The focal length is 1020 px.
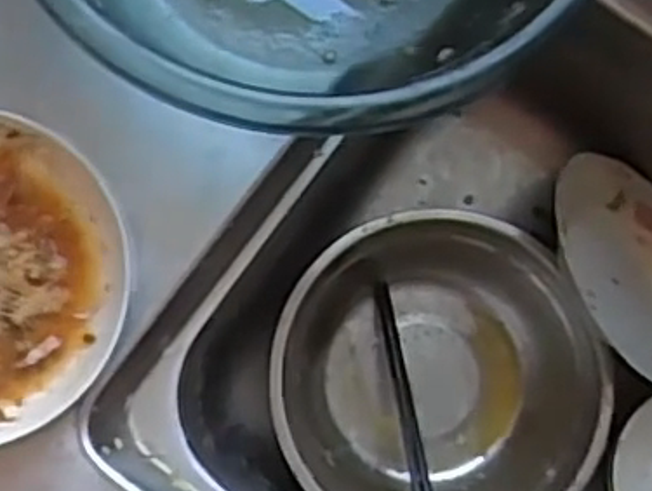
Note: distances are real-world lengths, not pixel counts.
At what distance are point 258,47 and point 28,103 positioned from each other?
133 mm

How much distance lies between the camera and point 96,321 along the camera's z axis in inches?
20.73

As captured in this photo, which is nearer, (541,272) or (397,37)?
(397,37)

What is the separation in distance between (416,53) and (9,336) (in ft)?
0.874

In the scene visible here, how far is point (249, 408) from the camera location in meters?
0.754

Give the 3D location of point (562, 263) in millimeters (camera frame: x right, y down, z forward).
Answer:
(161, 12, 706)

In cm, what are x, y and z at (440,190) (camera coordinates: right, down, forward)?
(8.8, -4.2, 79.0)

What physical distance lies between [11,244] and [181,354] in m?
0.114

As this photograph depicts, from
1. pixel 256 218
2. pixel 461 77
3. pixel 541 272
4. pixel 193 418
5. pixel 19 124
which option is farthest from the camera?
pixel 541 272

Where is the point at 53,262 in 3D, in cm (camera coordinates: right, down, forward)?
(-14.5, 0.9, 53.4)

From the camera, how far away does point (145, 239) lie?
22.02 inches

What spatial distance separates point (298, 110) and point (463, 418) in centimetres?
40.2

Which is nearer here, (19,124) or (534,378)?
(19,124)

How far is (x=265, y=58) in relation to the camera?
567 mm

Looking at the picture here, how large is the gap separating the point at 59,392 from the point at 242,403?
250 millimetres

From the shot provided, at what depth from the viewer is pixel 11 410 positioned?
0.522 meters

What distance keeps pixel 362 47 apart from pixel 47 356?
23.8 cm

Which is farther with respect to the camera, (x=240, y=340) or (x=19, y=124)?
(x=240, y=340)

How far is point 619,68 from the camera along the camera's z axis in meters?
0.740

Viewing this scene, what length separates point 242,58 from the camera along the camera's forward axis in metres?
0.562

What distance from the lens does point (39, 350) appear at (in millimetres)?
527

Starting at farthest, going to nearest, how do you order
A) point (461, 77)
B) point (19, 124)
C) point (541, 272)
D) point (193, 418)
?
point (541, 272) > point (193, 418) > point (19, 124) > point (461, 77)

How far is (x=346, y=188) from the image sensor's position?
0.724 meters
